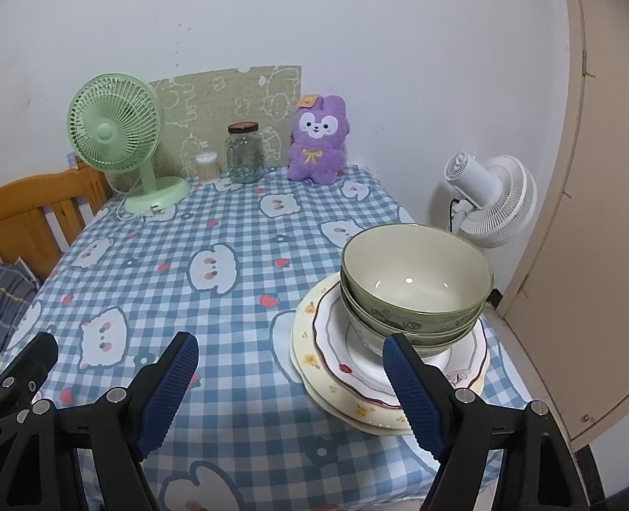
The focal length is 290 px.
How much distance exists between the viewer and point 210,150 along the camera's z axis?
680 millimetres

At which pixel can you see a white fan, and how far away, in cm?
[492, 200], 67.3 cm

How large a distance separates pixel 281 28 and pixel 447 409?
0.754 m

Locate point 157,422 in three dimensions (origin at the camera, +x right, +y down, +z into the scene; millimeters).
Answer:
(-45, 50, 65)

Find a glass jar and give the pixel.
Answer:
(245, 154)

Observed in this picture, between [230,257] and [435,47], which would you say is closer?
[230,257]

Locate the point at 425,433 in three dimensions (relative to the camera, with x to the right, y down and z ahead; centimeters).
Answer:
(3.5, 5.3, 7.0)

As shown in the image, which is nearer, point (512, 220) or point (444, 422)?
point (444, 422)

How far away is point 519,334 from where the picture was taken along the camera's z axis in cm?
112.1

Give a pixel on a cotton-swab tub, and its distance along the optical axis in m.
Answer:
(206,166), 0.628 m

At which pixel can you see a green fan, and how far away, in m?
(117,137), 0.407 m

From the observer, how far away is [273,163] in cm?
73.9

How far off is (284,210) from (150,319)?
0.326 metres

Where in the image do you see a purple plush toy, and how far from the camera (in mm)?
(317, 139), 615 mm

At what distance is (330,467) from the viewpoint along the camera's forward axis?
0.647 feet

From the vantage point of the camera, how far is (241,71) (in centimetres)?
57.6

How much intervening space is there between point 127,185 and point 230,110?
0.362 m

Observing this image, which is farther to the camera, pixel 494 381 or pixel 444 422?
pixel 494 381

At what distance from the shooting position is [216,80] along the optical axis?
0.575 meters

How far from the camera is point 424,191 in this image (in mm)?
875

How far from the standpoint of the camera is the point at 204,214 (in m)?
0.540

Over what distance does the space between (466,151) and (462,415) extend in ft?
3.157

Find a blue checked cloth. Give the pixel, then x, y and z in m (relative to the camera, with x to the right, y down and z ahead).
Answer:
(222, 295), at (-0.121, 0.053, 0.361)
